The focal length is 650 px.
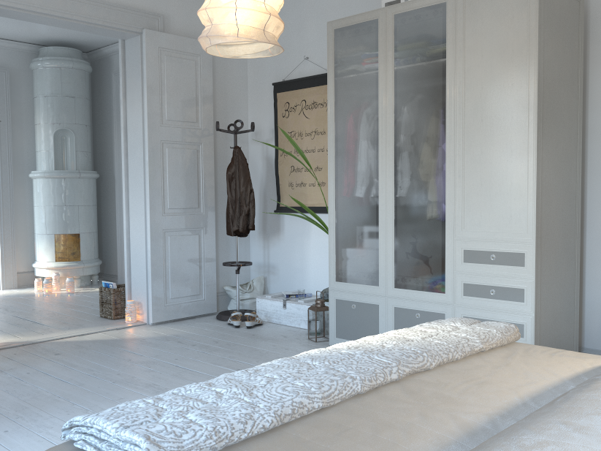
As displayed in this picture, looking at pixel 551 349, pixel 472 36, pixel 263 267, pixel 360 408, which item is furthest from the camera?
pixel 263 267

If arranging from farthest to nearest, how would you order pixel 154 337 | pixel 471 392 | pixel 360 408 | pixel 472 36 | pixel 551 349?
pixel 154 337 > pixel 472 36 > pixel 551 349 > pixel 471 392 > pixel 360 408

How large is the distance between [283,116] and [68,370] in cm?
282

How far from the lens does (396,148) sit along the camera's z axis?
21.6 ft

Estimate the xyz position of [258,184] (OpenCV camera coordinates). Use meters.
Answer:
(-0.38, -0.37, 5.92)

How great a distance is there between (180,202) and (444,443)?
14.3ft

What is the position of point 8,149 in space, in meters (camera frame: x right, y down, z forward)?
(-3.32, -0.86, 7.34)

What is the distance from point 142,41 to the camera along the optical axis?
5159 mm

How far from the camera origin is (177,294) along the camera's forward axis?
5350 millimetres

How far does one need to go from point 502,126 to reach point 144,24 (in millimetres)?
3024

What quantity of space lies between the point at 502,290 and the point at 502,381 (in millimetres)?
1986

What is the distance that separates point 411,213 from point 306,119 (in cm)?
188

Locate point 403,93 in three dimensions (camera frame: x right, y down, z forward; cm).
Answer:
(112, -144, 710)

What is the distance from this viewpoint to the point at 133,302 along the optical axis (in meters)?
5.27

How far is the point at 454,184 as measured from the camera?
146 inches

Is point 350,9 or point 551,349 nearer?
point 551,349

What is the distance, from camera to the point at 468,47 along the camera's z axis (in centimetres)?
361

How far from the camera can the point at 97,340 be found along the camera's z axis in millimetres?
4660

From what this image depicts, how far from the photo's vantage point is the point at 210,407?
4.35 ft

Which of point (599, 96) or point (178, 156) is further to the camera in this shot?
point (178, 156)

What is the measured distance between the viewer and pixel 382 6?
4.20 meters

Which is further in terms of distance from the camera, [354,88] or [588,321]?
[354,88]

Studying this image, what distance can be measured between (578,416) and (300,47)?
4.69 m
